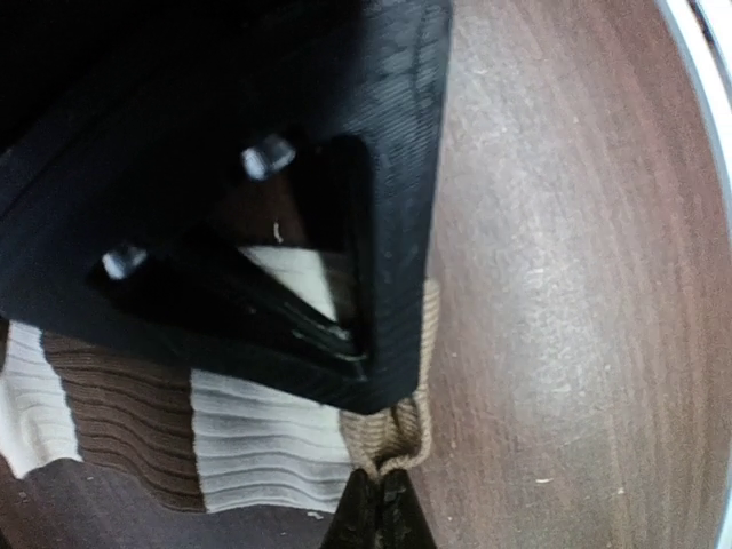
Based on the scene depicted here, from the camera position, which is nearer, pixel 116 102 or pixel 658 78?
pixel 116 102

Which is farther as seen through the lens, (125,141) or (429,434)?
(429,434)

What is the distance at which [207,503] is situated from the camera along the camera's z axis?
0.102 metres

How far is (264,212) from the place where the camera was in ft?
0.310

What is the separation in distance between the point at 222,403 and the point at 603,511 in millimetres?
130

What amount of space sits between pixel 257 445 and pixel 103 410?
0.195ft

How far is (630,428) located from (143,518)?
0.578 feet

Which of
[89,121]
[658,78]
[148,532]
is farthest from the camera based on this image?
[148,532]

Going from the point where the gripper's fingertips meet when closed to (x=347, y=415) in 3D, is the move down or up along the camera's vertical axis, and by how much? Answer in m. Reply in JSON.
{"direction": "up", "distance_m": 0.020}

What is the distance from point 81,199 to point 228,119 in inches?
0.67

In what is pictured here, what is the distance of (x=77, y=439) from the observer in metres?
0.105

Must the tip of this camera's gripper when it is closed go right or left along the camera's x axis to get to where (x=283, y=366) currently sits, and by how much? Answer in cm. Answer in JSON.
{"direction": "left", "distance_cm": 1.7}

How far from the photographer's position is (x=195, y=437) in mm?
100

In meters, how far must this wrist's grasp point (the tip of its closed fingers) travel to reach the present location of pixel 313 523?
0.034

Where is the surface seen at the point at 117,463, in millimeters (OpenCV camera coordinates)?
(-93, 64, 107)

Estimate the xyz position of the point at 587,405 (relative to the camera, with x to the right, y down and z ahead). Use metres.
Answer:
(0.062, 0.035, 0.098)

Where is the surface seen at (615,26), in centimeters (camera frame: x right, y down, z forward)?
(7.2, -7.8, 8.2)

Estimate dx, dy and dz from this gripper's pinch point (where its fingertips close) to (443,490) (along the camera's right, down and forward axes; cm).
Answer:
(1.9, 0.8, 1.0)

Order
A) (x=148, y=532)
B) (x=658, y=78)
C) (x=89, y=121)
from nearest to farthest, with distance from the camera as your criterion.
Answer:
(x=89, y=121) < (x=658, y=78) < (x=148, y=532)

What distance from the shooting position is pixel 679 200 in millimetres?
88

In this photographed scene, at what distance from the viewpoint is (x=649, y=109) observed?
3.36 inches

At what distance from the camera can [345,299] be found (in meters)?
0.090

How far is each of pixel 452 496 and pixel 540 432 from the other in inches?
1.28

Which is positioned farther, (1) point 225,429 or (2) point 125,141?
(1) point 225,429

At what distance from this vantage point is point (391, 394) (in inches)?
3.19

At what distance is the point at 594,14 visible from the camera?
8.2 cm

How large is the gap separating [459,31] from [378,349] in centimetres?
8.4
